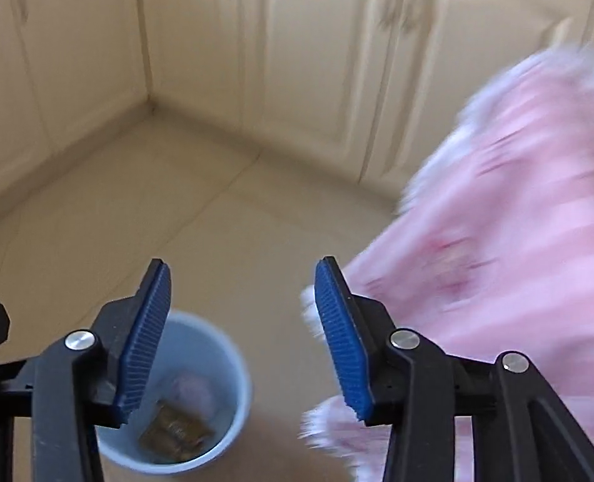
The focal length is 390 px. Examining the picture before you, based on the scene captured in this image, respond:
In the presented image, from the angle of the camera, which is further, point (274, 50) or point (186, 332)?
point (274, 50)

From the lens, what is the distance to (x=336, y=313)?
3.95 inches

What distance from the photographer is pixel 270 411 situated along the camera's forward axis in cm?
73.0

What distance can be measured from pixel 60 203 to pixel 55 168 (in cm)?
13.8

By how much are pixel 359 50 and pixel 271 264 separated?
1.832ft

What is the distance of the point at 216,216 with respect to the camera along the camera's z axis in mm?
1047

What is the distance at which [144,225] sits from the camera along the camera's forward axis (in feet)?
3.268

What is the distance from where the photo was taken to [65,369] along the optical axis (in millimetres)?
63

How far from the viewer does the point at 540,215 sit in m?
0.136

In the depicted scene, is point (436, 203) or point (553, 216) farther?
point (436, 203)

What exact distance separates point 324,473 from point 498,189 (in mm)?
677

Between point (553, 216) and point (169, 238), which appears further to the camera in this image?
point (169, 238)

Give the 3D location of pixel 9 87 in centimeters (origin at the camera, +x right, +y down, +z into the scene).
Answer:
(-75.5, -37.7, 74.7)

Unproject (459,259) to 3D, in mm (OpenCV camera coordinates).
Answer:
(96, 14, 215)

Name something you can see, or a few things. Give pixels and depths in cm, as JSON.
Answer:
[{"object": "brownish wrapper", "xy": [175, 432], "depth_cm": 61.8}]

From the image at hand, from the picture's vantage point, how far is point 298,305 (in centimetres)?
89.8

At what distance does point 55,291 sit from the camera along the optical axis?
818 mm
